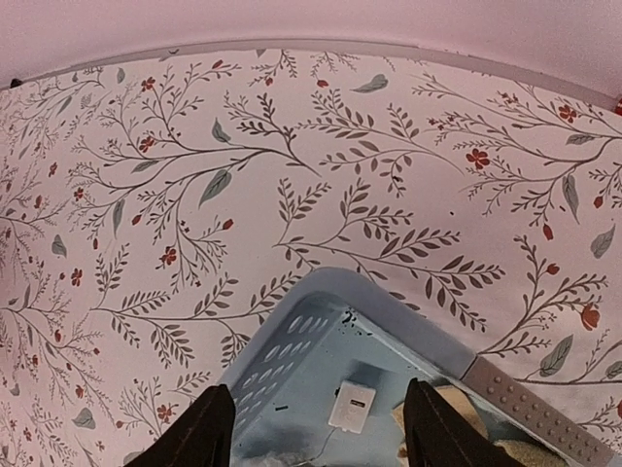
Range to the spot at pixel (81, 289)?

Approx. 0.23 meters

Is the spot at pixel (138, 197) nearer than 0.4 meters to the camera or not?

Yes

